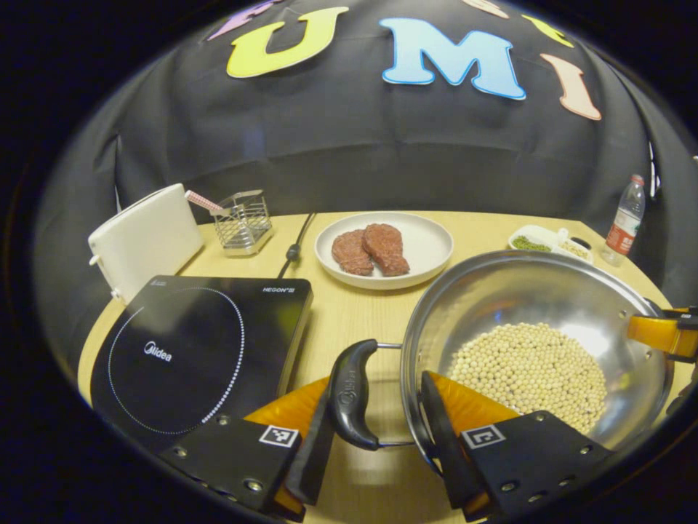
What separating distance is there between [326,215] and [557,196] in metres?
0.640

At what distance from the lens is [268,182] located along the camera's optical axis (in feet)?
1.793

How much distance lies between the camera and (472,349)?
184mm

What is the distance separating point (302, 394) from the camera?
0.111 m

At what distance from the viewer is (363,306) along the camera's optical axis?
0.275m

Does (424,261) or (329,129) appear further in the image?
(329,129)

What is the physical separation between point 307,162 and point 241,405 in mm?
545

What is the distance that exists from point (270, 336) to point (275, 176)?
0.491 m

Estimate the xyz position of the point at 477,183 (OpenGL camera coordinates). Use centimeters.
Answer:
(30.4, 22.3, -47.2)

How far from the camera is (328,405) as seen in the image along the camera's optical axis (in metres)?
0.101

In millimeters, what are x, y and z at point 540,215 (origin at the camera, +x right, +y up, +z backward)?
(533, 157, -481)

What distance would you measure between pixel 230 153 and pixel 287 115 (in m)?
0.187

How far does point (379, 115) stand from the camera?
16.68 inches

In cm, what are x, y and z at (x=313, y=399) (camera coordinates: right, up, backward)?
(-2.3, -8.5, -10.7)

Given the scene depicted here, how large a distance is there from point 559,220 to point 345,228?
1.867 feet

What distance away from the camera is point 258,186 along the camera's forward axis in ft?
1.817

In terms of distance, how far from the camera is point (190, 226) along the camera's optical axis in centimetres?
41.2

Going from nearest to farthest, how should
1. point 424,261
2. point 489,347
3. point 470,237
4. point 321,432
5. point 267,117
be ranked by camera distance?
1. point 321,432
2. point 489,347
3. point 424,261
4. point 470,237
5. point 267,117

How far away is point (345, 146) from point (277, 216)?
25.6cm

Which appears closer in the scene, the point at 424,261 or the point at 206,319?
the point at 206,319

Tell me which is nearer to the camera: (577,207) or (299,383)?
(299,383)

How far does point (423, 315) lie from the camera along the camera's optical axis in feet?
0.489

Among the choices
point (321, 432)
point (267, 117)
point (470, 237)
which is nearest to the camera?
point (321, 432)
